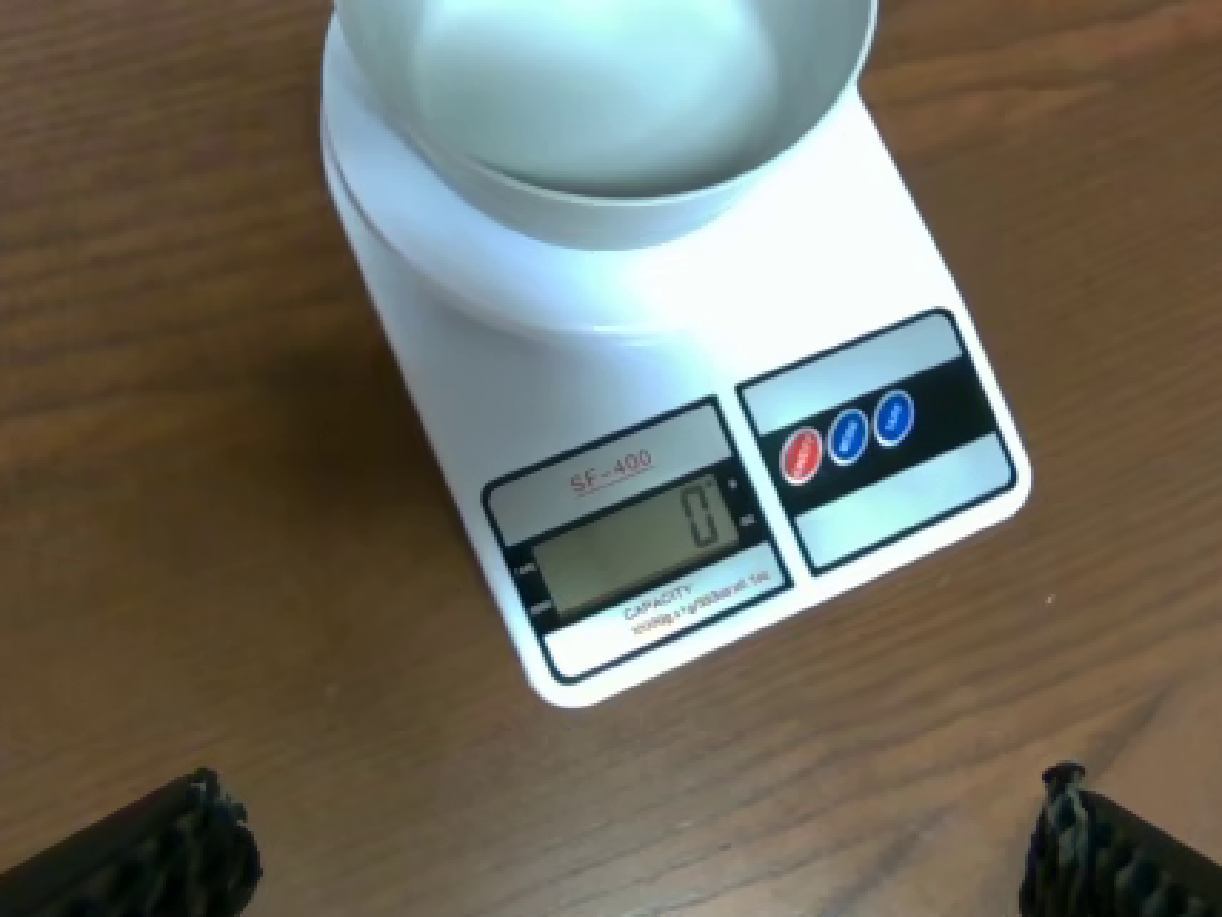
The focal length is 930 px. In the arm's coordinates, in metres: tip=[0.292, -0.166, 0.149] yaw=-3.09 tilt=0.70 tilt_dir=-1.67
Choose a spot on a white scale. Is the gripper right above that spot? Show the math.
White scale: pixel (712, 409)
Where the gripper would land: (570, 777)
Offset right in the image ≈ 0.033 m
Offset up in the image ≈ 0.095 m
Image right, in the arm's axes = (cos(yaw), sin(yaw)) = (cos(-3.09), sin(-3.09)) = (-0.999, -0.052)
Image up, in the arm's axes = (-sin(yaw), cos(yaw)) = (0.052, -0.999)
Move = offset right · image right + offset up · image up = 0.033 · (-0.999, -0.052) + 0.095 · (0.052, -0.999) = (-0.028, -0.097) m
New position = tip + move = (0.292, -0.166) + (-0.028, -0.097) = (0.264, -0.263) m
Length of the move = √((-0.028)² + (-0.097)²) = 0.101 m
Lined up (within 0.02 m)? 0.101 ≥ 0.02, so no
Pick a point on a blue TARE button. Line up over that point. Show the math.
Blue TARE button: pixel (897, 404)
Where the gripper would land: (570, 777)
Offset right in the image ≈ 0.085 m
Offset up in the image ≈ 0.101 m
Image right, in the arm's axes = (cos(yaw), sin(yaw)) = (cos(-3.09), sin(-3.09)) = (-0.999, -0.052)
Image up, in the arm's axes = (-sin(yaw), cos(yaw)) = (0.052, -0.999)
Move = offset right · image right + offset up · image up = 0.085 · (-0.999, -0.052) + 0.101 · (0.052, -0.999) = (-0.080, -0.105) m
New position = tip + move = (0.292, -0.166) + (-0.080, -0.105) = (0.212, -0.271) m
Length of the move = √((-0.080)² + (-0.105)²) = 0.132 m
Lined up to begin with (within 0.02 m)? 0.132 ≥ 0.02, so no
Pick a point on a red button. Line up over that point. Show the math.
Red button: pixel (800, 458)
Where the gripper would land: (570, 777)
Offset right in the image ≈ 0.058 m
Offset up in the image ≈ 0.084 m
Image right, in the arm's axes = (cos(yaw), sin(yaw)) = (cos(-3.09), sin(-3.09)) = (-0.999, -0.052)
Image up, in the arm's axes = (-sin(yaw), cos(yaw)) = (0.052, -0.999)
Move = offset right · image right + offset up · image up = 0.058 · (-0.999, -0.052) + 0.084 · (0.052, -0.999) = (-0.054, -0.087) m
New position = tip + move = (0.292, -0.166) + (-0.054, -0.087) = (0.238, -0.253) m
Length of the move = √((-0.054)² + (-0.087)²) = 0.102 m
Lined up to begin with (within 0.02 m)? 0.102 ≥ 0.02, so no
